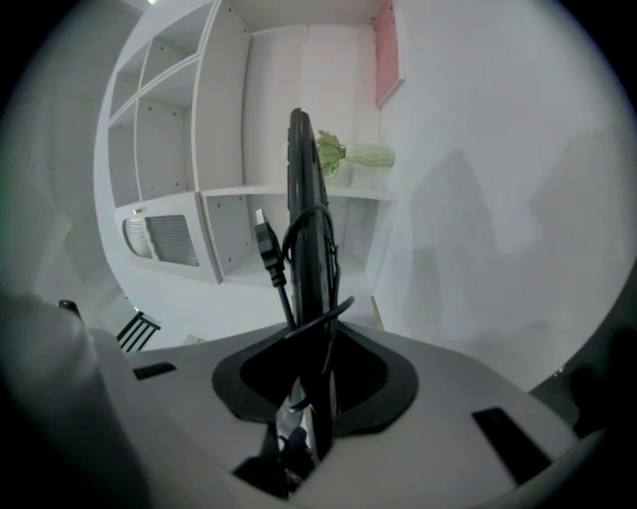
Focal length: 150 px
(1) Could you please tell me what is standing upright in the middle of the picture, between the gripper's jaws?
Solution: A keyboard, seen edge-on
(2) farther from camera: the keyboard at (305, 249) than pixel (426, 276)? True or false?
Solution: false
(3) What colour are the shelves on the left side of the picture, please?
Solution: White
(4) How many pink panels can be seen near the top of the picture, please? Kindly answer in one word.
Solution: One
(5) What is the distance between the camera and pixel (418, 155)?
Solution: 22.4cm
